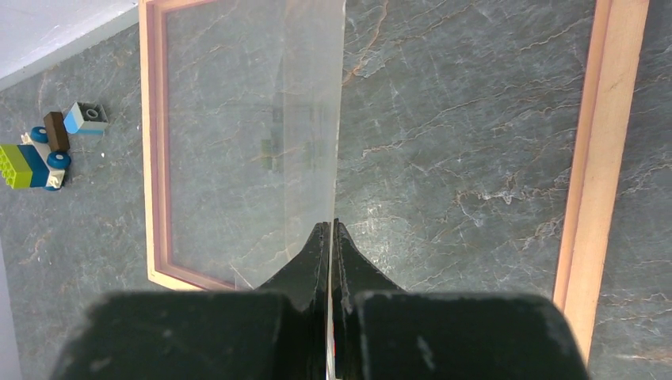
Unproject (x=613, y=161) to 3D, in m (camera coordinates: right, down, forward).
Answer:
(0.154, -0.016, 0.187)

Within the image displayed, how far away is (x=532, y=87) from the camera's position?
0.711 ft

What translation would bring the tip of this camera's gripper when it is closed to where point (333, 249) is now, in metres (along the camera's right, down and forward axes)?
(0.001, 0.002, -0.038)

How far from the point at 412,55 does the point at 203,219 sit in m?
0.280

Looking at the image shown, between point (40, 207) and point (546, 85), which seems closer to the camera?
point (546, 85)

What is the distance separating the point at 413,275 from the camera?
0.881 feet

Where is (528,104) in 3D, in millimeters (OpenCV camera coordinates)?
(125, -56, 219)

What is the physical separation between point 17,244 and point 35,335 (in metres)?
0.186

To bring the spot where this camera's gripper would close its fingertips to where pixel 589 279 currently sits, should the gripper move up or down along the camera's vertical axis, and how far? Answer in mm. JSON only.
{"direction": "down", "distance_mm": 34}

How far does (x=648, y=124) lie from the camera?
7.51 inches

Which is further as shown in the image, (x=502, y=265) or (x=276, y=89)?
(x=276, y=89)

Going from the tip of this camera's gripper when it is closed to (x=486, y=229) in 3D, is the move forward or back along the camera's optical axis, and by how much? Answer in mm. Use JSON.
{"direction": "forward", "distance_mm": 89}

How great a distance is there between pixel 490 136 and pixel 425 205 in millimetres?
66

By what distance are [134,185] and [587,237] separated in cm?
48.5

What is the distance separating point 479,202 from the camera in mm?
239

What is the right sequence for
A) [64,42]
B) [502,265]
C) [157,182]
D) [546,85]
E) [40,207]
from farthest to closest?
1. [40,207]
2. [64,42]
3. [157,182]
4. [502,265]
5. [546,85]

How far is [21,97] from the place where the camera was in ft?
1.982

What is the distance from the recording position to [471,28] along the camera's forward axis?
23.1 centimetres

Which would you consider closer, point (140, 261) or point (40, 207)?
point (140, 261)

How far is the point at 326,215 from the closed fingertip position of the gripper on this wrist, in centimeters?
15.5

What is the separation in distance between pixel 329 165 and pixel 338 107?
5.0 centimetres

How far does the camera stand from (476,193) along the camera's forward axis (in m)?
0.240

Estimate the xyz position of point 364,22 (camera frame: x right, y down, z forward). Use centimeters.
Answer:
(2.4, -13.3, 26.8)

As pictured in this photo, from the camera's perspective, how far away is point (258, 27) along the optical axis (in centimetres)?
32.1

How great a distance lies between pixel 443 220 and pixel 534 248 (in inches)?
2.40

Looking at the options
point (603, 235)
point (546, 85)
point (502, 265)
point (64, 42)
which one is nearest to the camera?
point (603, 235)

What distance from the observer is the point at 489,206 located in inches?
9.30
